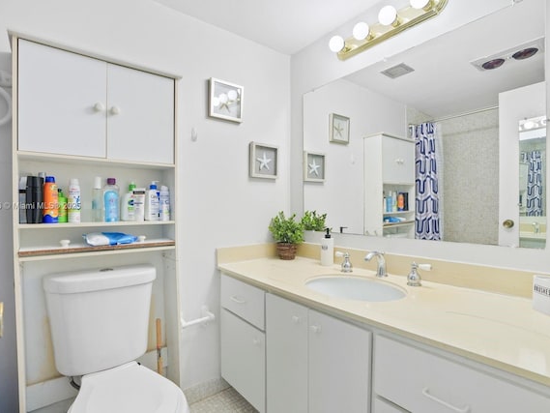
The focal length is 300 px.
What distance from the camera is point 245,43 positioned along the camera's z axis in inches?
75.8

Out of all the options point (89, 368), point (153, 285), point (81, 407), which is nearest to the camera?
point (81, 407)

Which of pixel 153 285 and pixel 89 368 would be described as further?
pixel 153 285

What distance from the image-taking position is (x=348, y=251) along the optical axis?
1.75 metres

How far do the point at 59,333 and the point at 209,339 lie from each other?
2.59 ft

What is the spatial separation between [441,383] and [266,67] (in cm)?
195

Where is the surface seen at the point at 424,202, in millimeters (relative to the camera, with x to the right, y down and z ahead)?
(720, -18, 1451)

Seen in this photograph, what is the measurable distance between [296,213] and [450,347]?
4.57 ft

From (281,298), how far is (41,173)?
1.14 meters

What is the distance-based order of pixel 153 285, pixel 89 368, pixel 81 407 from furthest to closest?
pixel 153 285, pixel 89 368, pixel 81 407

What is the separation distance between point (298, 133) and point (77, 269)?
153 centimetres

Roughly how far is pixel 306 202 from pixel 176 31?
1.28 meters

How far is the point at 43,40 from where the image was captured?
1.10m

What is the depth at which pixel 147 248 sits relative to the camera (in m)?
1.38

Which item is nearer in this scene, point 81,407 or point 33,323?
point 81,407

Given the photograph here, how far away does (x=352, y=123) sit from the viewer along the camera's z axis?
1748mm

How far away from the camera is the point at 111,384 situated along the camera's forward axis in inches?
45.6

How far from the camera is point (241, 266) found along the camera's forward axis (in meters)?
1.75

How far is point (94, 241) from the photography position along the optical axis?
1262 millimetres

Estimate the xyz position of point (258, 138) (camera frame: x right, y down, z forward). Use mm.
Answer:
(-111, -452, 1991)

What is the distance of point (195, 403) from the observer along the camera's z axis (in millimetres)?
1682

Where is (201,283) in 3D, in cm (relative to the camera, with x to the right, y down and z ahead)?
(-43, 45, 173)

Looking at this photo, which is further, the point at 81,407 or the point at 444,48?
the point at 444,48
